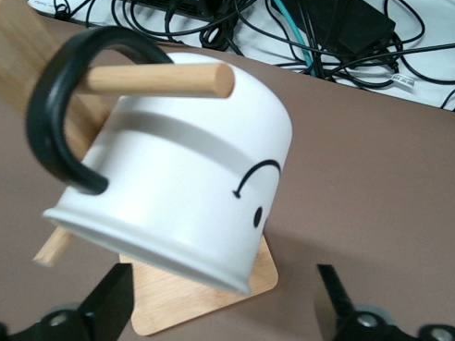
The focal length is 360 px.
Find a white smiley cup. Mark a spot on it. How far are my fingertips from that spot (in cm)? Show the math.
Where the fingertips would meet: pixel (223, 288), depth ≈ 16.4 cm
White smiley cup: pixel (172, 189), depth ≈ 13.2 cm
Forward = object depth - fingertip depth = 13.2 - 16.4 = -3.2 cm
Right of the fingertips ≈ -1.7 cm
Down from the fingertips ≈ -4.9 cm
Total distance = √(forward² + right² + down²) = √((-3.2)² + (-1.7)² + (-4.9)²) = 6.1 cm
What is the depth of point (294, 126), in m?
0.47
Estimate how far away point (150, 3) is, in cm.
57.2
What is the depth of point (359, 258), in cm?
39.2
